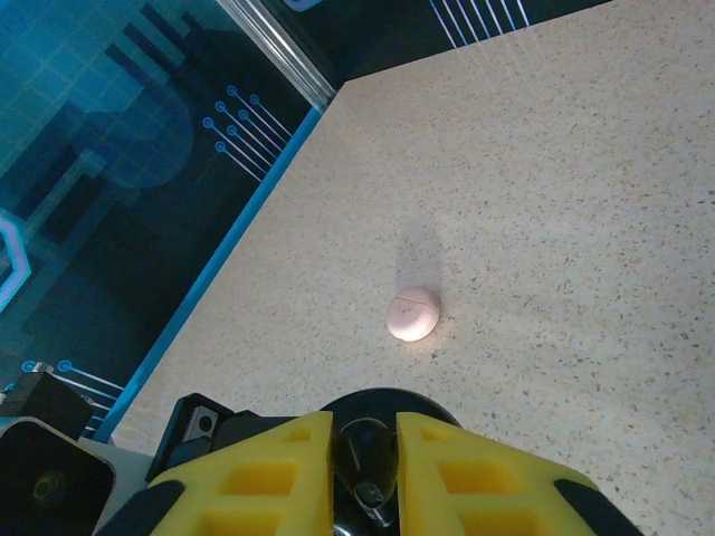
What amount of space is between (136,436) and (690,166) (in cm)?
67.3

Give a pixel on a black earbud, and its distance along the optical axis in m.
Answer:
(369,459), 0.081 m

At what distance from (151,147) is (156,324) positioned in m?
0.29

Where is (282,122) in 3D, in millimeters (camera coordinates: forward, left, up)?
(834, 147, 287)

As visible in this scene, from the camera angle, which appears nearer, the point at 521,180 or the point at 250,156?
the point at 521,180

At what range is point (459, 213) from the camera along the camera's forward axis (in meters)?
0.43

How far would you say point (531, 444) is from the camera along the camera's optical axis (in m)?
0.27

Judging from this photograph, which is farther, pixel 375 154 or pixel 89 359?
pixel 89 359

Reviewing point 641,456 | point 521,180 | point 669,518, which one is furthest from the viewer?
point 521,180

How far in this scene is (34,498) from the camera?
0.344ft

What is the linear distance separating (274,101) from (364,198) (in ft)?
1.28

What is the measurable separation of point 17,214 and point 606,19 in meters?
0.77

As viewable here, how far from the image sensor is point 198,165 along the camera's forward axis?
74.6 centimetres

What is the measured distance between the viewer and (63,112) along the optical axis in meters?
0.62

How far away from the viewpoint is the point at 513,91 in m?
0.48

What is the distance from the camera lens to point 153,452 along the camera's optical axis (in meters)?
0.54

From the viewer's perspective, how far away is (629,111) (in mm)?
366

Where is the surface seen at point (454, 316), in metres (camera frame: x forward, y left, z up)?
(0.365, -0.079, -0.037)
